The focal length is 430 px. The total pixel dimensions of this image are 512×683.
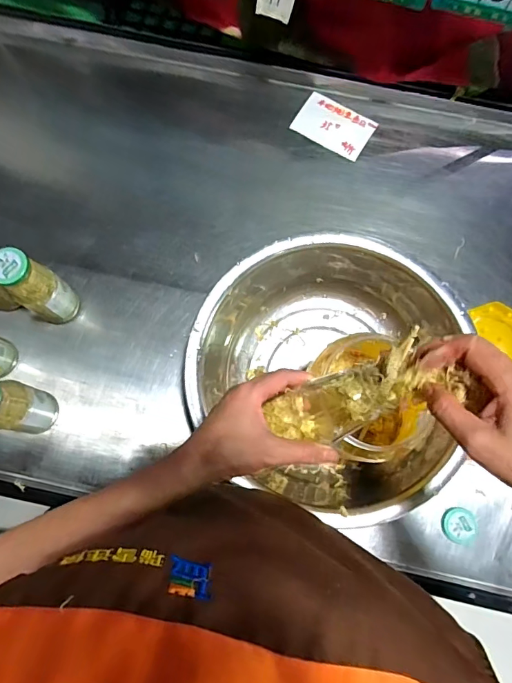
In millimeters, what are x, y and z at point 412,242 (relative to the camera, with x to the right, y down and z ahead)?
(269, -170, 739)

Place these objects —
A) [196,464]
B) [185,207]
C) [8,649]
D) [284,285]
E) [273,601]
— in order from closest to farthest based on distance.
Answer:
[8,649]
[273,601]
[196,464]
[284,285]
[185,207]

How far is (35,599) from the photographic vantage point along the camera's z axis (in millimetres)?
189

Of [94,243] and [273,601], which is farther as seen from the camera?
[94,243]

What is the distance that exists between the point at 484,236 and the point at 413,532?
0.500 meters

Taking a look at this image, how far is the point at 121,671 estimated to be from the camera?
0.538 ft

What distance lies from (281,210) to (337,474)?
44.7cm

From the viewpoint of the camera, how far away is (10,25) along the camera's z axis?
2.694 ft

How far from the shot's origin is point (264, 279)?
65.4 cm

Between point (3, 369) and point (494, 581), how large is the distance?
80.2cm

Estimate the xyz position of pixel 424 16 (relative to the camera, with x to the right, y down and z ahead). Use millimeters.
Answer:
(258, -499, 662)

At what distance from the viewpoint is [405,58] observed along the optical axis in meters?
0.709

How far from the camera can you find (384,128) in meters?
0.775

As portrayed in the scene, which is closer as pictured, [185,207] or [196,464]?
[196,464]

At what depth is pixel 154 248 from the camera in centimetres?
74.4

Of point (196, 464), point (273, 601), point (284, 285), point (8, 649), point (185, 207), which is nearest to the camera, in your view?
point (8, 649)

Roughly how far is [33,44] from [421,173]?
780 millimetres

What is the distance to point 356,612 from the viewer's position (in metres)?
0.214

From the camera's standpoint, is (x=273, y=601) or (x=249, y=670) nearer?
(x=249, y=670)

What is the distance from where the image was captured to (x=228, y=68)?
812 millimetres

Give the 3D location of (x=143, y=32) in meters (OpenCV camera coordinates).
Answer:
(-0.211, -0.582, 0.812)

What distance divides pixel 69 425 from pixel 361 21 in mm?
800

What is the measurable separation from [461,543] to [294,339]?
39.6 centimetres
